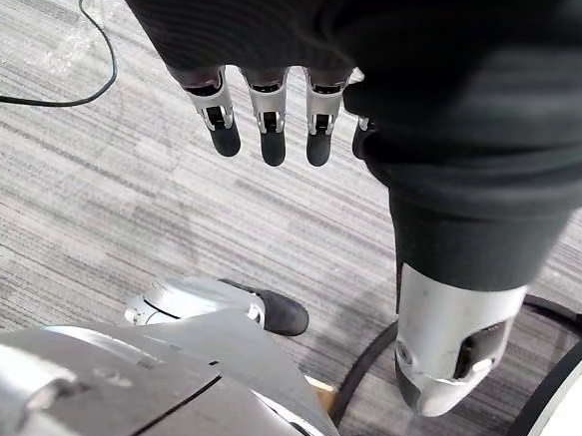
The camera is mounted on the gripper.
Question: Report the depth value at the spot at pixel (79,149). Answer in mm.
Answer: The depth is 623 millimeters.

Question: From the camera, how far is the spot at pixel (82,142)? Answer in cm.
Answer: Maybe 62.7 centimeters.

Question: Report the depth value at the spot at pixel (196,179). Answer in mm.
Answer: I'd say 620 millimeters.

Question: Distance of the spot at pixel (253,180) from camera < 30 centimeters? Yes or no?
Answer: no

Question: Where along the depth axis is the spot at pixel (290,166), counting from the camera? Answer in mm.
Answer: About 641 millimeters from the camera.

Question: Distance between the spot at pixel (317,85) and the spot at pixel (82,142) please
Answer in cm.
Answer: Best guess: 64.7 centimeters.

